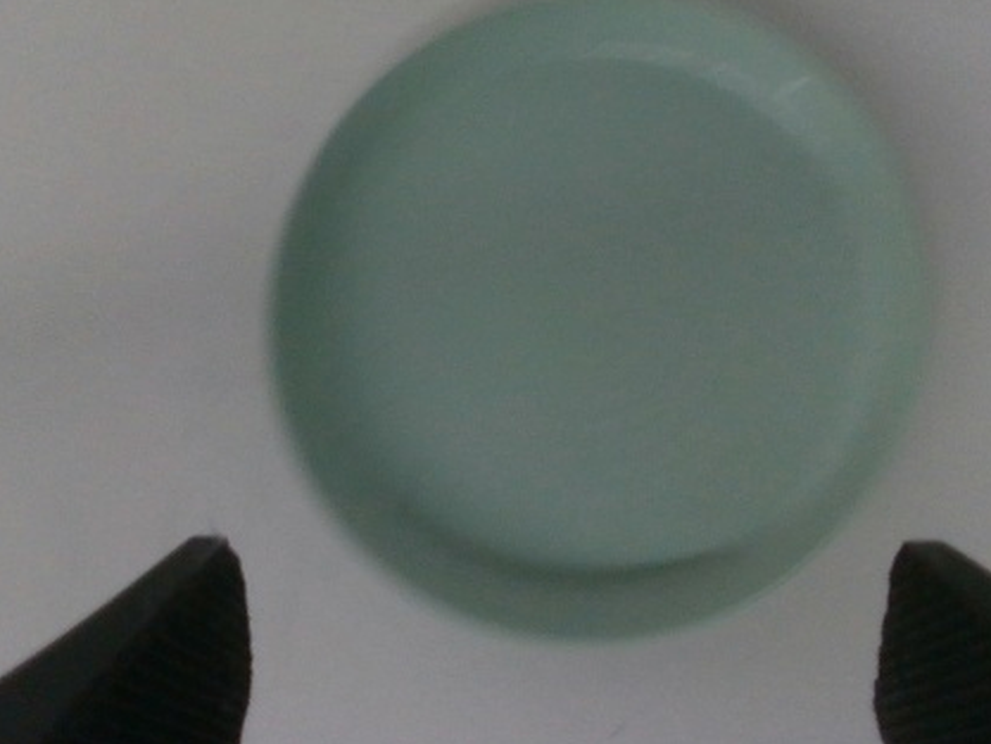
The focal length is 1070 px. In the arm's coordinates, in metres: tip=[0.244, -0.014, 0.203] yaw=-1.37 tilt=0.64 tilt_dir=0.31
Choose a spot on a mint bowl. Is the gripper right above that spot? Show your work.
Mint bowl: pixel (600, 310)
Where the gripper would land: (588, 635)
Gap right in the image ≈ 0.006 m
Gap up in the image ≈ 0.094 m
Image right, in the arm's axes = (cos(yaw), sin(yaw)) = (cos(-1.37), sin(-1.37)) = (0.199, -0.980)
Image up, in the arm's axes = (-sin(yaw), cos(yaw)) = (0.980, 0.199)
Move = gap right * image right + gap up * image up = 0.006 * (0.199, -0.980) + 0.094 * (0.980, 0.199) = (0.093, 0.013) m
Goal = tip + move = (0.244, -0.014) + (0.093, 0.013) = (0.337, -0.001) m
Length of the move = sqrt(0.093^2 + 0.013^2) = 0.094 m
Lined up (within 0.02 m)? 0.094 >= 0.02, so no
